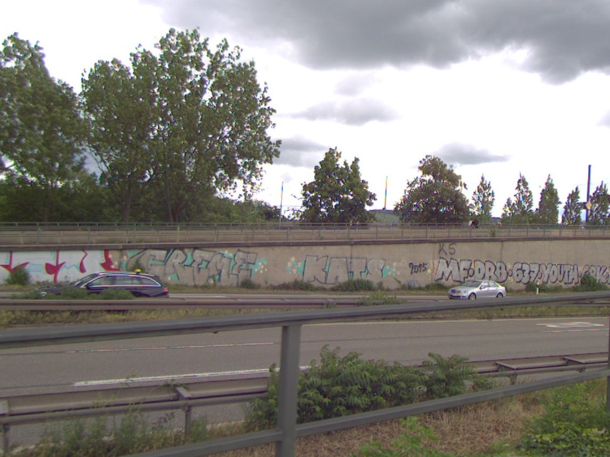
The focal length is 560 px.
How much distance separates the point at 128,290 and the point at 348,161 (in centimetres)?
3628

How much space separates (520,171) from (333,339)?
5888cm

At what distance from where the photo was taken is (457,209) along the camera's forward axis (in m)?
58.5

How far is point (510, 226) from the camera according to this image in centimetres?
5970

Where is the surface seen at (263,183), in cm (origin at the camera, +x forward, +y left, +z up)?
(5242, 378, 400)

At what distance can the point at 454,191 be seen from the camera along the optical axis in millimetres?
57294

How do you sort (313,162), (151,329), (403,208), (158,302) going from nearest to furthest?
1. (151,329)
2. (158,302)
3. (313,162)
4. (403,208)

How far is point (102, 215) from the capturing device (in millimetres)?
50149

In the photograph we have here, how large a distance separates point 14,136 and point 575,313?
36.2 meters

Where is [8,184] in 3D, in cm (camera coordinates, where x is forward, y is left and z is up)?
(4472, 2301, 332)

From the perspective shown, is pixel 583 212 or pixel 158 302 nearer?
pixel 158 302

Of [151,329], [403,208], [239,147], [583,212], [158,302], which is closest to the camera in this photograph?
[151,329]

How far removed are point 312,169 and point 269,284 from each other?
18.8 m

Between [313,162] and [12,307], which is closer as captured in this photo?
[12,307]

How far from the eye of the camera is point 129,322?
17.8m

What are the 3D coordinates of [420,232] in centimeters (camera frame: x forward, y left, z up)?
(5333, -1103, -37)

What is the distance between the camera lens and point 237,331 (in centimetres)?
1735

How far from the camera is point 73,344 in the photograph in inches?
552

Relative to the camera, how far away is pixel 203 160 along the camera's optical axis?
47791 mm

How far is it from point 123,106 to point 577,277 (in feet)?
147

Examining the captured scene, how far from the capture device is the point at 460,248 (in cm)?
4641

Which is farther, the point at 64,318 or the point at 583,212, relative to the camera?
the point at 583,212

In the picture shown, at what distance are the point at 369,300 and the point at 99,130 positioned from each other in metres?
22.8
